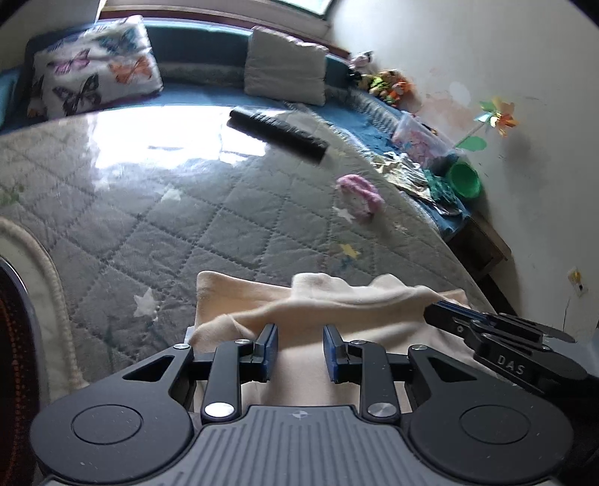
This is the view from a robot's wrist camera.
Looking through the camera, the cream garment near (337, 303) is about 186 mm away.
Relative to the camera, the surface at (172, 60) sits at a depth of 1128 mm.
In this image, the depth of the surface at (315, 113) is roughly 1538 mm.
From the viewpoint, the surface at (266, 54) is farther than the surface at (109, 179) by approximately 1122 mm.
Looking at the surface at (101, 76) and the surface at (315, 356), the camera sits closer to the surface at (315, 356).
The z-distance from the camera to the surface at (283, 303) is 167 mm.
